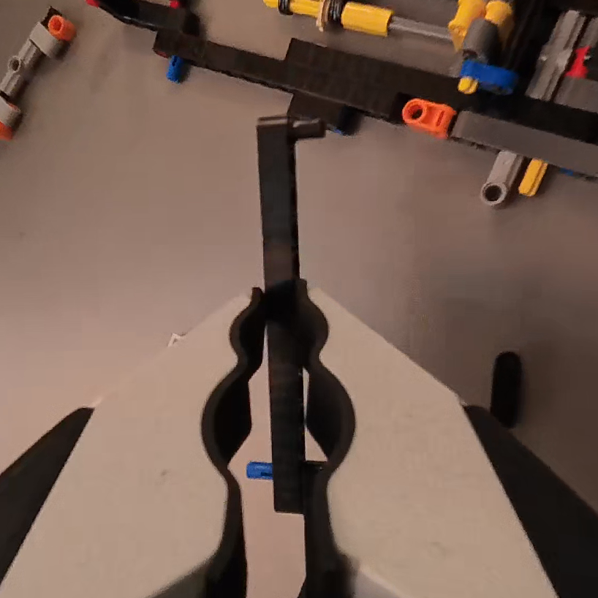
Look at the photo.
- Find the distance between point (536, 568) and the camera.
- About 6.7 centimetres.
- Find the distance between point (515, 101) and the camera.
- About 17.9 centimetres.
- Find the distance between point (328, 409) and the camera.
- About 9.9 centimetres.
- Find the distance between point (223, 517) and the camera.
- About 7.3 centimetres.
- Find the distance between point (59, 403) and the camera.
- About 24.1 centimetres.
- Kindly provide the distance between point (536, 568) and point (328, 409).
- About 4.1 centimetres.
